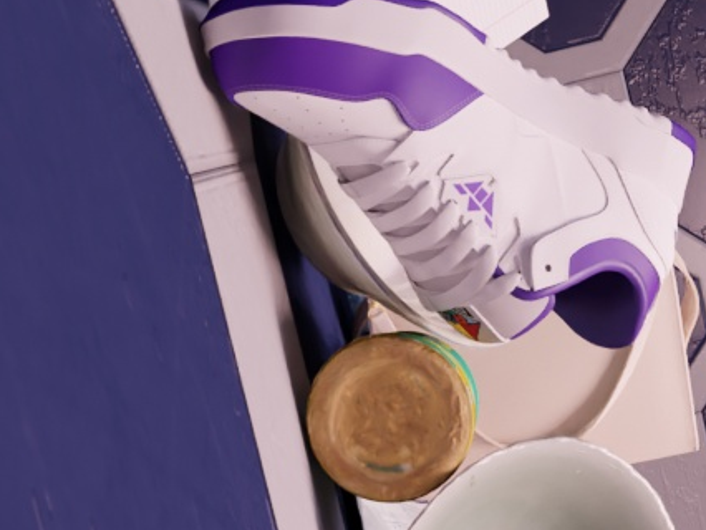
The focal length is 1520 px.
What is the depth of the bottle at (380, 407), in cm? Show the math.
Edge pixels: (304, 418), (477, 418)
Actual size ~ 7.9 cm
Size in the image = 477 - 304 = 173 px
Depth = focal length * actual size / size in the image = 1520 * 7.9 / 173 = 69.4 cm
